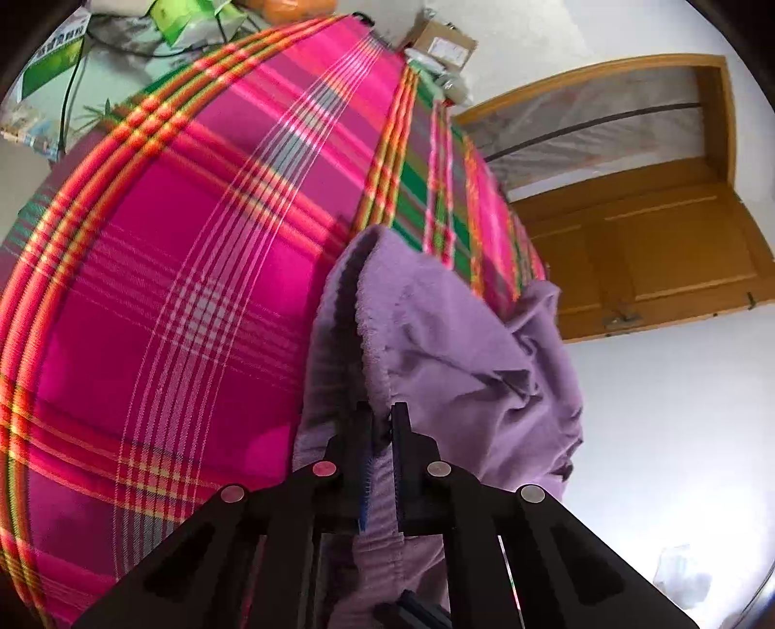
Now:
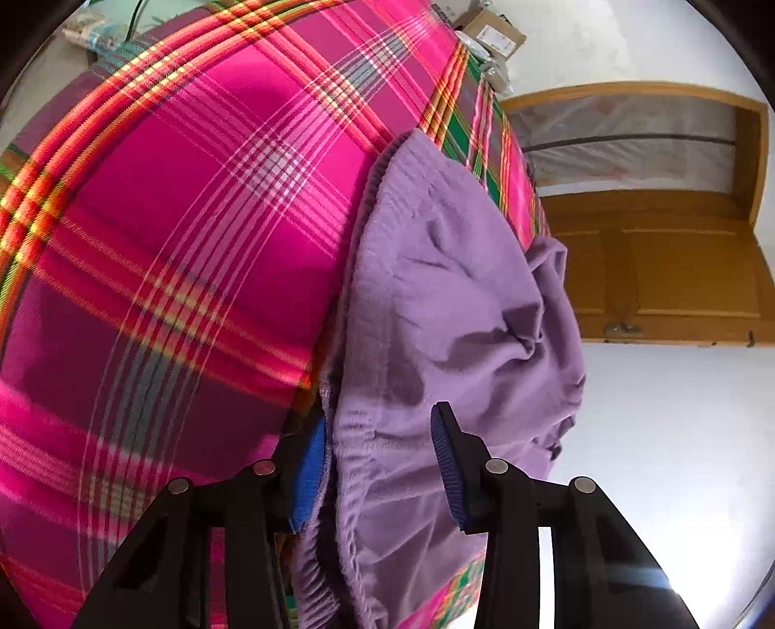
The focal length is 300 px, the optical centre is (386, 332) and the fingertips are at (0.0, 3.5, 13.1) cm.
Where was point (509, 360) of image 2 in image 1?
[508, 410]
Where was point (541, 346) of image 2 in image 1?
[537, 395]
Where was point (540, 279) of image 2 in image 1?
[532, 329]
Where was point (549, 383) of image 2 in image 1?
[549, 421]
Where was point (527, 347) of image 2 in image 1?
[524, 398]
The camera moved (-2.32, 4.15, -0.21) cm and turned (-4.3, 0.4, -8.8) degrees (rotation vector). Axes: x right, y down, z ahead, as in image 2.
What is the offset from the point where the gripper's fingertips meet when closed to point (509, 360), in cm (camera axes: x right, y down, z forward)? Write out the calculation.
In image 1: (508, 410)
Lens distortion: too large to triangulate
Depth ≈ 23.6 cm
Right of the camera ≈ 10.3 cm
Down from the camera ≈ 2.3 cm
From the fingertips = (right, down, depth) - fingertips = (10.3, 2.3, 23.6) - (0.0, 3.5, 13.1) = (10.3, -1.2, 10.5) cm
Would the fingertips close on that exact spot? no
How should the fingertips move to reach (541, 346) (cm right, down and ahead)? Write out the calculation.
In image 1: (537, 395)
Lens distortion: too large to triangulate
Depth ≈ 25.7 cm
Right of the camera ≈ 14.7 cm
Down from the camera ≈ 1.2 cm
From the fingertips = (right, down, depth) - fingertips = (14.7, 1.2, 25.7) - (0.0, 3.5, 13.1) = (14.7, -2.3, 12.6) cm
Would the fingertips close on that exact spot? no
